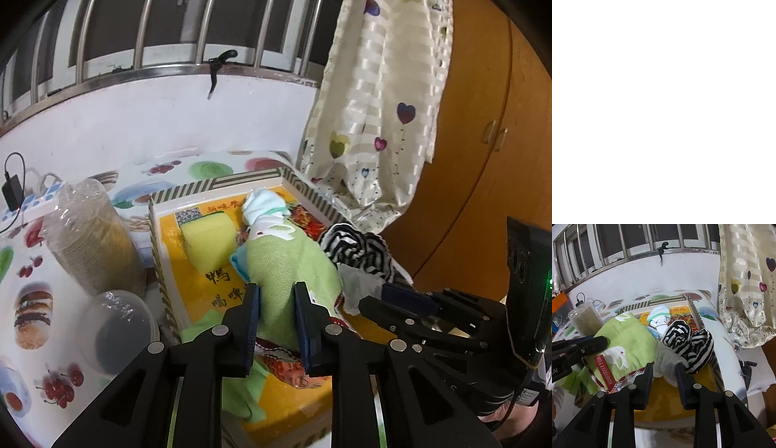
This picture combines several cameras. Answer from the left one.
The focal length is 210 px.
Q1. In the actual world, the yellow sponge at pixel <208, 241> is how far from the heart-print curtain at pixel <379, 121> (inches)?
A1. about 24.8 inches

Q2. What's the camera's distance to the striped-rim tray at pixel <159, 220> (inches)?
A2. about 10.6 inches

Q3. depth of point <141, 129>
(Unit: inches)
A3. about 14.2 inches

